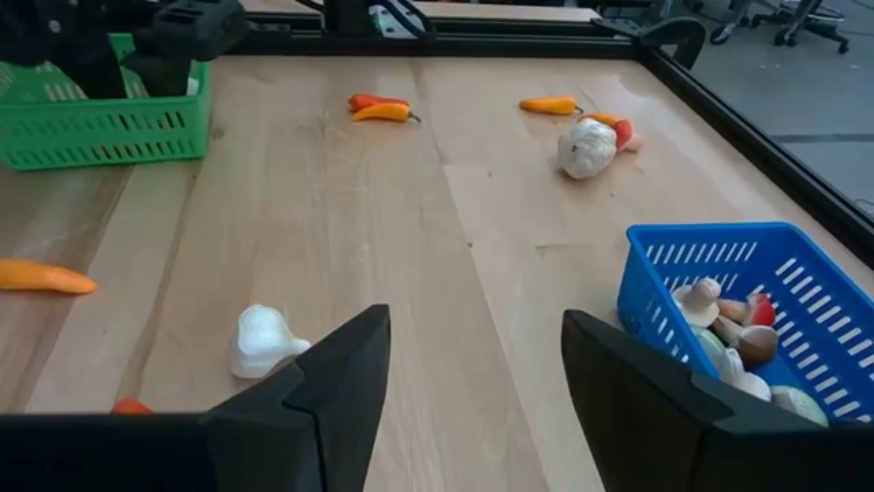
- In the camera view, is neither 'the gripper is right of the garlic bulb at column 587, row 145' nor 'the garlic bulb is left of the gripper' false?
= no
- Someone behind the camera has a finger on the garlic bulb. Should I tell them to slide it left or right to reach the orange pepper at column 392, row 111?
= left
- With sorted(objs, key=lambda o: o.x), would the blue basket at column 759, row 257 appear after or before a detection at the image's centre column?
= after
